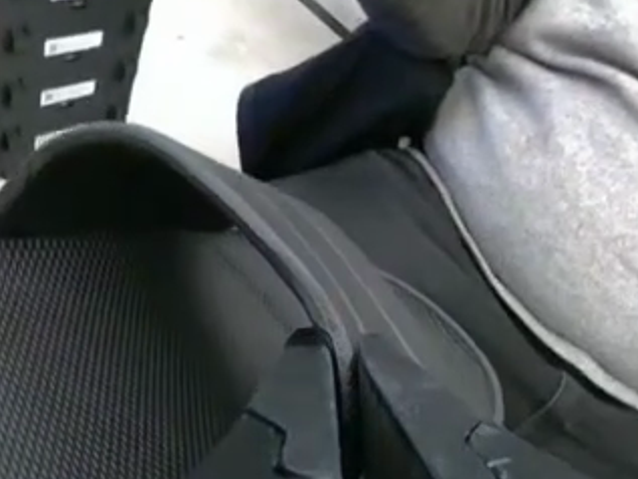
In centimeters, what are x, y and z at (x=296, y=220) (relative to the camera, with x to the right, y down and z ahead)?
(-0.5, -0.4, 12.8)

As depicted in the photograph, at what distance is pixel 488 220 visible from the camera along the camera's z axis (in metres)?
0.61

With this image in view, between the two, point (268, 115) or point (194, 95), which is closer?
point (268, 115)

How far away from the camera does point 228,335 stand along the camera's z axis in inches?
6.74

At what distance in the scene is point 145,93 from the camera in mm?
1679

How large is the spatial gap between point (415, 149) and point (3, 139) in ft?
1.31

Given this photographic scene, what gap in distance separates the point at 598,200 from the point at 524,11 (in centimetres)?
20.3

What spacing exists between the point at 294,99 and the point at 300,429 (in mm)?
608

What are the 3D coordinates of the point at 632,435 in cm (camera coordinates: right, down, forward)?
(27.2, 17.1, 57.6)

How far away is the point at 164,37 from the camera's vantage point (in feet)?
6.13

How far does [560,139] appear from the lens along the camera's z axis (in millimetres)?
587

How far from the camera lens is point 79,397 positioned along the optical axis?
155mm

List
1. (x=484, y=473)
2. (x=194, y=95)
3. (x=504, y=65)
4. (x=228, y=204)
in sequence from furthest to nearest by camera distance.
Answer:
(x=194, y=95)
(x=504, y=65)
(x=228, y=204)
(x=484, y=473)

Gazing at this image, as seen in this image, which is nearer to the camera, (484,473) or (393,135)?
(484,473)

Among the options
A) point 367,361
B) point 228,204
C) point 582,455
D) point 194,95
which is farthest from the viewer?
point 194,95

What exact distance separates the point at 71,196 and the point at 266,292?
0.186ft

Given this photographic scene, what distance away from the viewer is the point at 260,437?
69 mm

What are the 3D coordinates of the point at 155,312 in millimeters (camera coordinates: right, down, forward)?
(-43, 19, 170)

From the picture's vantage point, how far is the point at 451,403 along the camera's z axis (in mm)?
79

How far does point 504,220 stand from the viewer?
23.73 inches

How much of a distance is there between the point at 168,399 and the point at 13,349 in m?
0.04

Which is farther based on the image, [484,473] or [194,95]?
[194,95]

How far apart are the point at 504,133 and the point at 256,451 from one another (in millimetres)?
586
